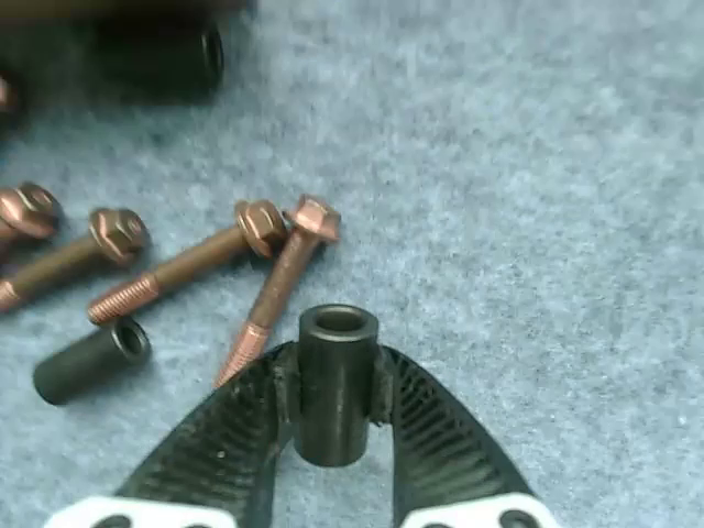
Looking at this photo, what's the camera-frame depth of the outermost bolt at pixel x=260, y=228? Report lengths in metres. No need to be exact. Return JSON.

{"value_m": 0.16}

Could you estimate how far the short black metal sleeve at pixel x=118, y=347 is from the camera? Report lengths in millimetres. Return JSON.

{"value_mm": 161}

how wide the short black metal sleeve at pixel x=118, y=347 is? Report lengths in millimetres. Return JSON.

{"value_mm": 15}

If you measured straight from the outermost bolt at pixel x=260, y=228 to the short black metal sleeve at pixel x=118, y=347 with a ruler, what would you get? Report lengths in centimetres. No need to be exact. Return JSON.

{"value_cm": 6}

